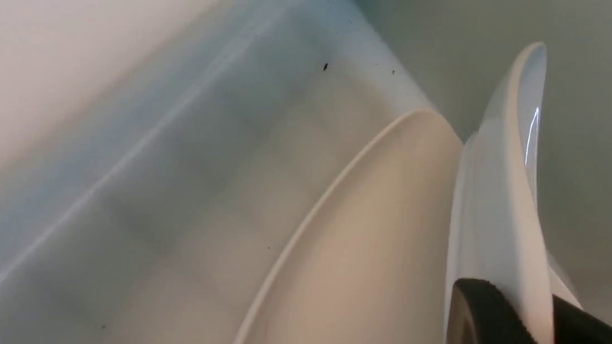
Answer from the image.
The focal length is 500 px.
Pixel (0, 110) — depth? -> about 7.3 inches
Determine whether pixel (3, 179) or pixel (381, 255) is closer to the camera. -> pixel (3, 179)
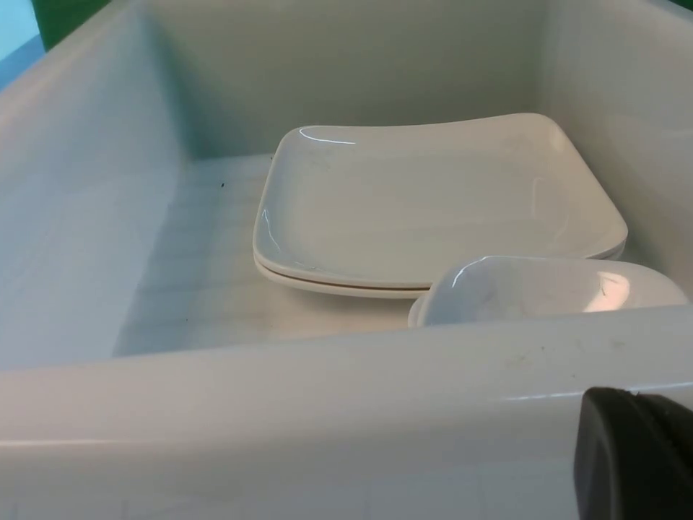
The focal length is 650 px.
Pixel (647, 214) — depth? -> about 16.1 inches
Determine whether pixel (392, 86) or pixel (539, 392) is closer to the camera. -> pixel (539, 392)
